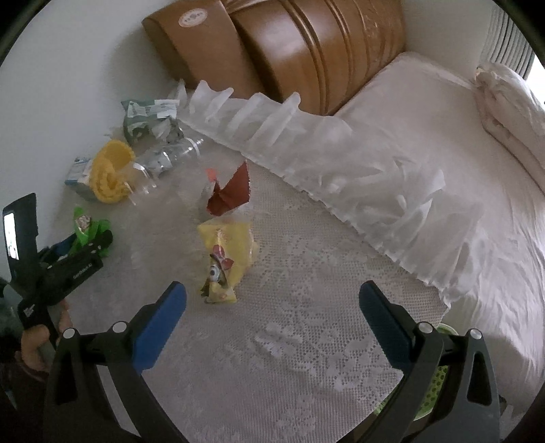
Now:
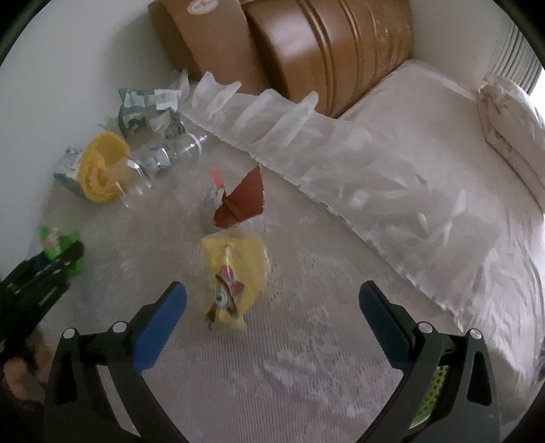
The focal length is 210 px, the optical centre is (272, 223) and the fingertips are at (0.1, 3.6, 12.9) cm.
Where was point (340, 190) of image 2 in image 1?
[319, 178]
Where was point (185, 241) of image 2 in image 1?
[187, 232]
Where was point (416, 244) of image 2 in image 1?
[393, 223]
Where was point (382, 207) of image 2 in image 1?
[360, 191]
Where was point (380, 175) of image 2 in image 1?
[359, 162]
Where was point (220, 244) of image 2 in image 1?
[214, 228]
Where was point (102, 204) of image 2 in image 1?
[112, 204]
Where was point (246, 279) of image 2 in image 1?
[235, 256]
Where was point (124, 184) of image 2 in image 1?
[132, 185]
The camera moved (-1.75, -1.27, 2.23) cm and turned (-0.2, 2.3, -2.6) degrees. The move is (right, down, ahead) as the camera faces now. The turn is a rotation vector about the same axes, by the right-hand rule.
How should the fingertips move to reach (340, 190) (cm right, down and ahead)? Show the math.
Match in image 1: (319, 178)
Lens distortion: small
With the camera's turn undone = (319, 178) rotated by (0.2, -2.3, 2.6) degrees = (312, 180)
Parallax in x = 312 − 340 = -28 px
Pixels from centre = 312 − 272 = 40 px
Depth = (focal length × move right − pixels from centre × move ahead) / parallax = (210 × (-1.75) − 40 × 2.23) / (-28) = (-367.5 − 89.2) / (-28) = -456.7 / (-28) = 16.3 cm
Right of the camera ≈ 5.5 cm
Down from the camera ≈ -2.7 cm
Offset = (right, down, depth) − fingertips = (5.5, -2.7, 16.3) − (0.1, 3.6, 12.9) = (5.4, -6.3, 3.4) cm
Would the fingertips close on that exact spot? no
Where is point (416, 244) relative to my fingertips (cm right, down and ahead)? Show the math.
Match in image 1: (393, 223)
Lens distortion: too large to triangulate
Depth by eye ≈ 13.5 cm
Right of the camera ≈ 11.1 cm
Down from the camera ≈ 1.6 cm
Offset = (right, down, depth) − fingertips = (11.1, 1.6, 13.5) − (0.1, 3.6, 12.9) = (11.0, -2.0, 0.6) cm
Would the fingertips close on that exact spot? no
